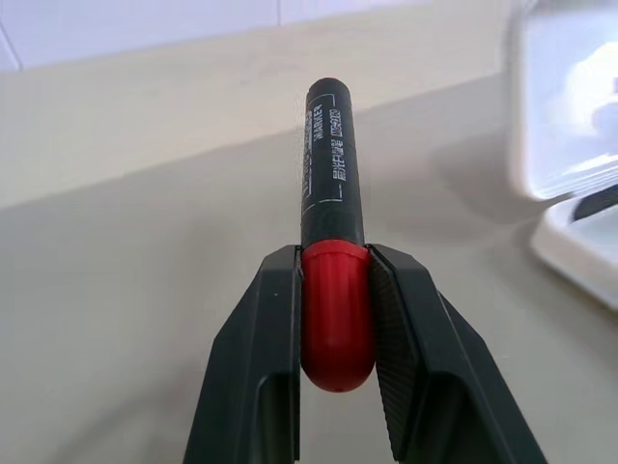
The estimated depth of the red marker at pixel [328, 192] from the camera is 107 mm.
From the viewpoint, the point at [564, 34] is farther than the point at [308, 278] by approximately 90 mm.
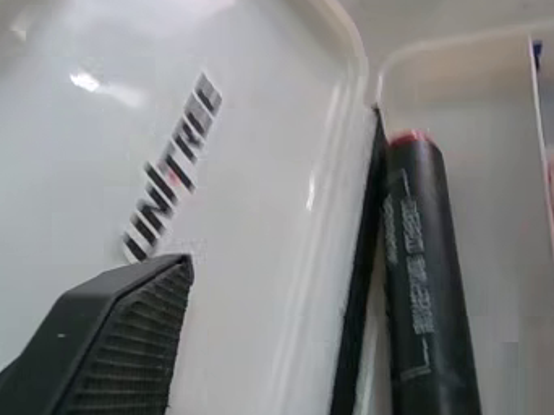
The estimated depth of the point at [543, 224] from the camera is 163 mm.
